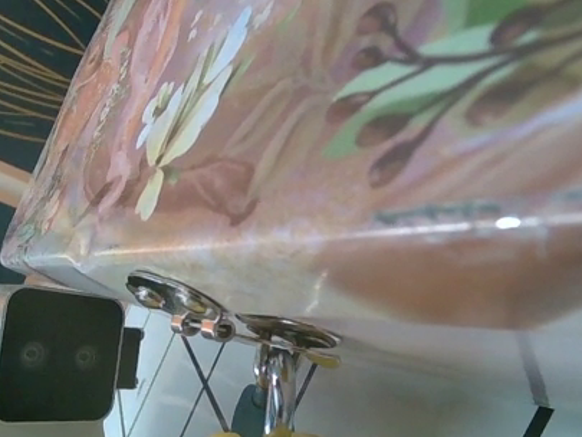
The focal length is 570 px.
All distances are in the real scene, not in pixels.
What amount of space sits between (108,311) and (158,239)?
0.387ft

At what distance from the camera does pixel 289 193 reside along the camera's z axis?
0.06 metres

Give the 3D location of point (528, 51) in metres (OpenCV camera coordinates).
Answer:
(0.019, -0.013, 0.048)

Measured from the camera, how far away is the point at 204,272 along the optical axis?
0.08 m

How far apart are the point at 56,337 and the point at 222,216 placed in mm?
128

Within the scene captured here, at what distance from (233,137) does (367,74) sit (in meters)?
0.02

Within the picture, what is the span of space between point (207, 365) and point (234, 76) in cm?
26.6

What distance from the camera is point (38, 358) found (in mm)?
170

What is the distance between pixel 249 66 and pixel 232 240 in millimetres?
32

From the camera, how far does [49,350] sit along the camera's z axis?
6.77 inches

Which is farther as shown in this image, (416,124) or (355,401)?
(355,401)

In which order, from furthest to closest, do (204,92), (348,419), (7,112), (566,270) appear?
(7,112)
(348,419)
(204,92)
(566,270)

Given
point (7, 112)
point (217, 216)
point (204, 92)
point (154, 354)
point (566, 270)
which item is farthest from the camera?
point (7, 112)

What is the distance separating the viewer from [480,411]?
0.15 m

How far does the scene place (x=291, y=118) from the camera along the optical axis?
7.0cm

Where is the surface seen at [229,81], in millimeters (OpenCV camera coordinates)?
(-10, -21, 89)

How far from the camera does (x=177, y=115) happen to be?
0.324ft

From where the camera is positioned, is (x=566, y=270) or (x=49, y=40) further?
(x=49, y=40)

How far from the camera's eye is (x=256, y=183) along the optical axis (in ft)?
0.23

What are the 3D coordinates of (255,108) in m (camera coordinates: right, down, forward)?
(-0.005, -0.015, 0.078)

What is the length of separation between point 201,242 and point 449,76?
3.5 centimetres

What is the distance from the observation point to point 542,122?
0.04m

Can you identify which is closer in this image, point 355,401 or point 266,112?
point 266,112
